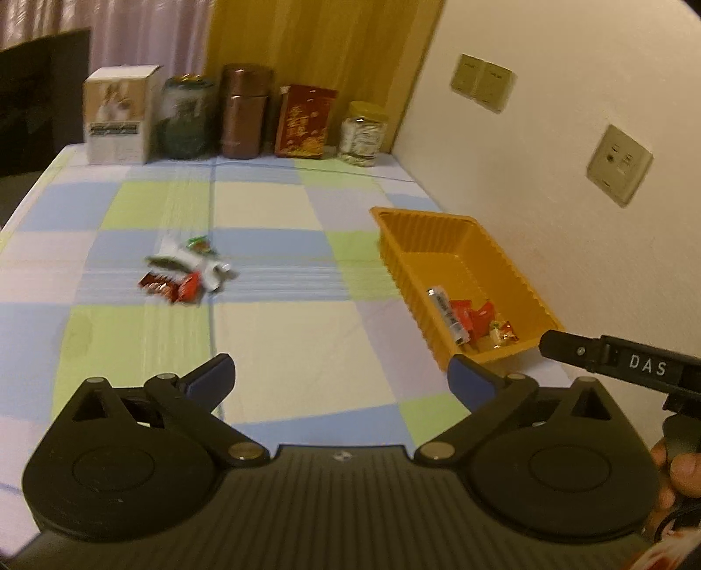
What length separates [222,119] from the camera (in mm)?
582

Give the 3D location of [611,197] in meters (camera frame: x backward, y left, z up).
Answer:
(-0.329, -0.375, 0.111)

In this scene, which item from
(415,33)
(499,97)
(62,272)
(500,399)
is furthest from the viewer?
(415,33)

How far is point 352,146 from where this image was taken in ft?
2.318

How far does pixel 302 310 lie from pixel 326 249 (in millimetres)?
129

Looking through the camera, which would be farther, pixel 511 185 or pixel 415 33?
pixel 415 33

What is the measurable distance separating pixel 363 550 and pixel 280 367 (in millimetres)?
297

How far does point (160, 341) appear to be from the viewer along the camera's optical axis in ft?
0.988

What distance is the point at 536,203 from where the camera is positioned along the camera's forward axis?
460mm

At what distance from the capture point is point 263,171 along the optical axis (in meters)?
0.618

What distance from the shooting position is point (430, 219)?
1.660ft

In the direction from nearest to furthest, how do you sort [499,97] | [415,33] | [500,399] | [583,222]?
[500,399]
[583,222]
[499,97]
[415,33]

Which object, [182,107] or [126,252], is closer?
[126,252]

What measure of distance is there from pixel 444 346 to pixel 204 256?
0.989 ft

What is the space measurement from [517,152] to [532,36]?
234mm

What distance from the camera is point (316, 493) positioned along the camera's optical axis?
0.049 meters

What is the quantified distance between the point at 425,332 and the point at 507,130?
40.0cm

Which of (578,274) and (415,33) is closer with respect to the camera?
(578,274)

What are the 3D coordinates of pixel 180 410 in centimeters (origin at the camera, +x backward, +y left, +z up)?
(-7.3, 4.2, -3.5)

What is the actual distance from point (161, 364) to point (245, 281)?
15.1 centimetres

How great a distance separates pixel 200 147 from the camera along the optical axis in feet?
1.934

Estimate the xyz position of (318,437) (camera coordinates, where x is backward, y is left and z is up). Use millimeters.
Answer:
(-275, 21, -146)

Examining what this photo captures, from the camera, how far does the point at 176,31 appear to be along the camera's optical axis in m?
0.969
